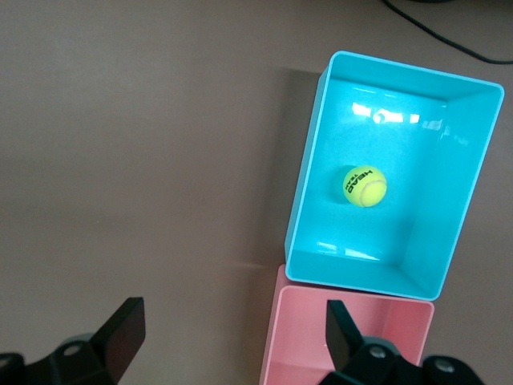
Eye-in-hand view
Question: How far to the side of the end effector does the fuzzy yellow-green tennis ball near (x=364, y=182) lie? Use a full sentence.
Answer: The side offset from the fingertips to the fuzzy yellow-green tennis ball near (x=364, y=182) works out to 17.3 cm right.

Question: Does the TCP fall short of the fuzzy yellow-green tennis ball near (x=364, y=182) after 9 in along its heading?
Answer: yes

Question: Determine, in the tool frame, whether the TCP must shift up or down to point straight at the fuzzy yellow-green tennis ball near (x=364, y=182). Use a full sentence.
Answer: For pointing at the fuzzy yellow-green tennis ball near (x=364, y=182), the required vertical shift in gripper coordinates is up.

